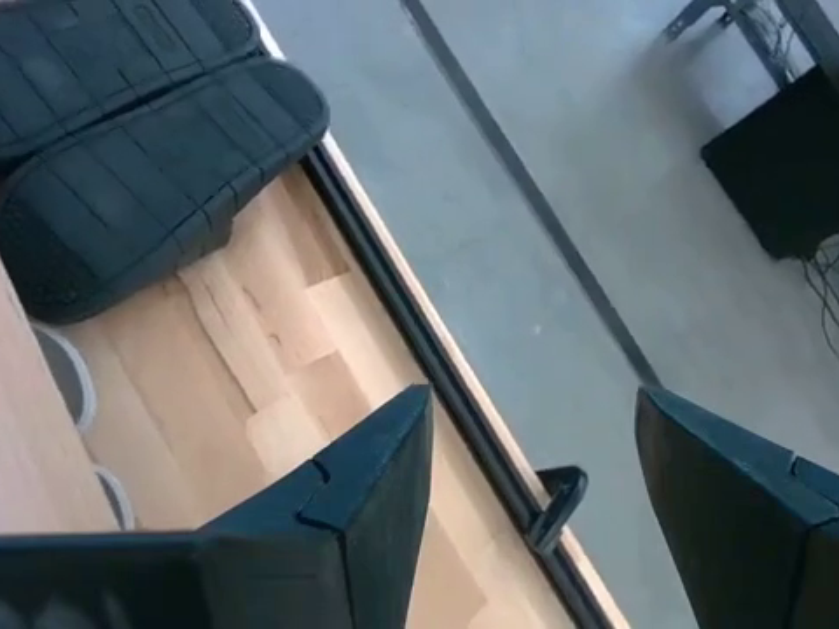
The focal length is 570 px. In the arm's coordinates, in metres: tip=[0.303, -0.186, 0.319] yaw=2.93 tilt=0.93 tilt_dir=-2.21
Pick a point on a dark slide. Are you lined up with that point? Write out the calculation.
Dark slide: pixel (123, 201)
Spot straight below the gripper: (266, 531)
Gap right in the picture ≈ -0.125 m
Gap up in the picture ≈ 0.177 m
Picture right, in the arm's axes = (cos(yaw), sin(yaw)) = (cos(2.93), sin(2.93)) = (-0.978, 0.210)
Picture up, in the arm's axes = (-sin(yaw), cos(yaw)) = (-0.210, -0.978)
Move = gap right × picture right + gap up × picture up = -0.125 × (-0.978, 0.210) + 0.177 × (-0.210, -0.978) = (0.085, -0.199) m
Target = tip + move = (0.303, -0.186) + (0.085, -0.199) = (0.388, -0.385) m
Length of the move = √(0.085² + (-0.199)²) = 0.216 m
Lined up (within 0.02 m)? 0.216 ≥ 0.02, so no
